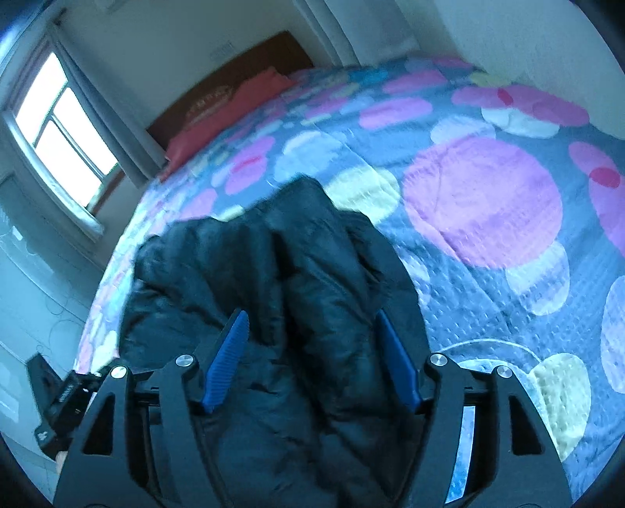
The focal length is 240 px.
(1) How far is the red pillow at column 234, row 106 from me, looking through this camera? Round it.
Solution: 109 cm, roughly.
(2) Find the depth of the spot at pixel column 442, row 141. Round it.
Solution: Roughly 24 cm from the viewpoint.
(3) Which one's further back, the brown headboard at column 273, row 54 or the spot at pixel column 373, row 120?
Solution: The brown headboard at column 273, row 54 is further.
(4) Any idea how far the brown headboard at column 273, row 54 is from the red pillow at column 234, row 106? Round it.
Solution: My estimate is 57 cm.
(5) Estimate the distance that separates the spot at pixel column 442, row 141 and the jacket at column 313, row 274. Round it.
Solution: About 24 cm apart.
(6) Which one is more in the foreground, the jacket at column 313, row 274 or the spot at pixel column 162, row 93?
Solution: The jacket at column 313, row 274.
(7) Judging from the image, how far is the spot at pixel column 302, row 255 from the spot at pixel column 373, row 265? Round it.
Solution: About 4 cm.
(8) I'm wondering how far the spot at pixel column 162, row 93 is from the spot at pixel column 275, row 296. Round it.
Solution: Just about 192 cm.
